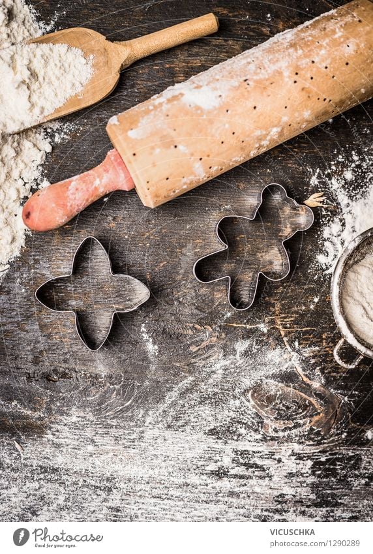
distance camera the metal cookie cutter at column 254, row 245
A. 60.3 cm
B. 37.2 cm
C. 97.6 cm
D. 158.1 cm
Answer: B
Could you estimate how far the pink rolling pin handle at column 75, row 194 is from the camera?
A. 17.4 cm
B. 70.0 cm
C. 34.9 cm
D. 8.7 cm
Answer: C
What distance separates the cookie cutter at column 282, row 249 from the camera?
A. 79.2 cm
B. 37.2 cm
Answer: B
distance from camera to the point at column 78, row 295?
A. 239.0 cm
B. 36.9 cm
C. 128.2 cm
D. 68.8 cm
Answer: B
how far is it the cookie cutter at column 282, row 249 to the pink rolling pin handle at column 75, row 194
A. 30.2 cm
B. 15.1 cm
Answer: B
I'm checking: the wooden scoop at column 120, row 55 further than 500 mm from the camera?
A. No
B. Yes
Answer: A
